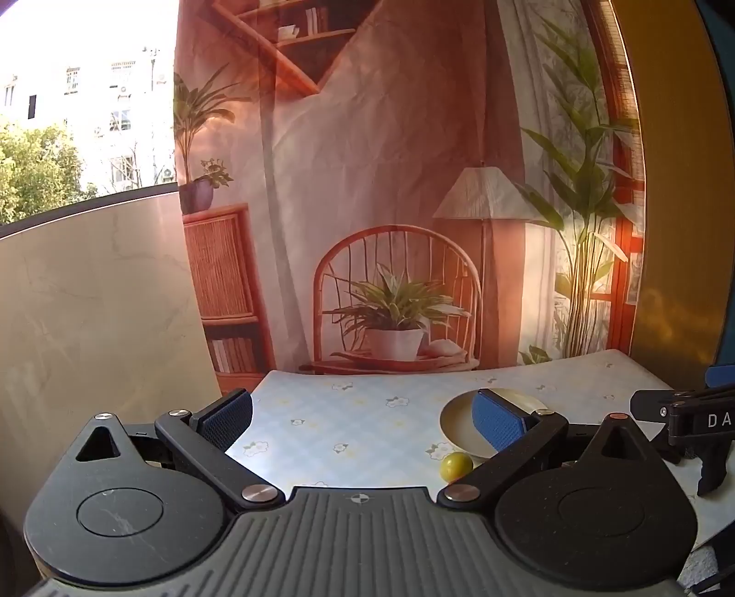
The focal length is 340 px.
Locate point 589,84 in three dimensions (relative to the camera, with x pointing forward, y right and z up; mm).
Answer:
(574, 569, 562)

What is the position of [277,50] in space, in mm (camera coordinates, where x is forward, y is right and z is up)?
(625, -196, 614)

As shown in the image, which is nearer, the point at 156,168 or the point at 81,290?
the point at 81,290

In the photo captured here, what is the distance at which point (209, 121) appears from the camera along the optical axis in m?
0.694

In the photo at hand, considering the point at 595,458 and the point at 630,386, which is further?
the point at 630,386

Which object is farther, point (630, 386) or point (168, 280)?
point (168, 280)

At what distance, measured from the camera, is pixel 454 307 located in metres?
0.798

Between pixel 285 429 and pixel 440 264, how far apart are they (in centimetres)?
48.3

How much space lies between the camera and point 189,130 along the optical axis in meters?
0.703

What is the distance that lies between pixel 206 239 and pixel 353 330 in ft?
1.439

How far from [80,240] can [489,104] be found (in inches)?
43.37

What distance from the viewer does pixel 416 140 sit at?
2.229 feet

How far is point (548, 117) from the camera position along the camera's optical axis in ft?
2.047

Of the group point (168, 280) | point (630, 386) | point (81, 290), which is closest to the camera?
point (630, 386)

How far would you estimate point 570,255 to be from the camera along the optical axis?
0.734 meters

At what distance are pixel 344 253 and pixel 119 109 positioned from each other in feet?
12.204

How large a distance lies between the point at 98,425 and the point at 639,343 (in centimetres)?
111.8

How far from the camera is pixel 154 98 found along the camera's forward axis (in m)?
2.550

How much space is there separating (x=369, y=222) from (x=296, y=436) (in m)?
0.473

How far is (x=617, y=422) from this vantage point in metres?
0.077

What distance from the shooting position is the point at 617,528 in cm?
3.9

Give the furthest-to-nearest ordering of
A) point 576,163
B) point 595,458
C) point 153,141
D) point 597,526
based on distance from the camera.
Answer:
point 153,141 → point 576,163 → point 595,458 → point 597,526

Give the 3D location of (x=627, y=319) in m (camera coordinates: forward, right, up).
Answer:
(0.761, 0.753, -0.026)
